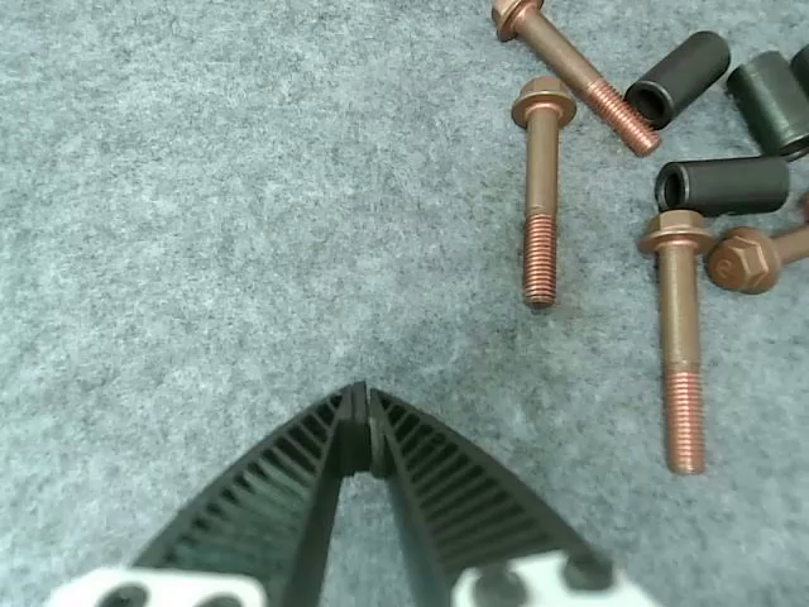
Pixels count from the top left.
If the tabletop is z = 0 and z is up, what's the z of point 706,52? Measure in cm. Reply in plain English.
Its height is 1.6 cm.
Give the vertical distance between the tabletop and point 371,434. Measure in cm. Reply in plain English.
It's 4.1 cm up.
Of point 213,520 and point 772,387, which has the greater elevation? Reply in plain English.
It's point 213,520.
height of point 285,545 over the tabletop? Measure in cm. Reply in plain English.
It's 7.2 cm up.
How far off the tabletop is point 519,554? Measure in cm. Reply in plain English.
Its height is 7.4 cm.
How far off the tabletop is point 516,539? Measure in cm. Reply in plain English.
It's 7.2 cm up.
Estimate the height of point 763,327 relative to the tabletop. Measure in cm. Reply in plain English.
Its height is 0.0 cm.
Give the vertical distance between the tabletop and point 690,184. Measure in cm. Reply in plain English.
Its height is 1.7 cm.
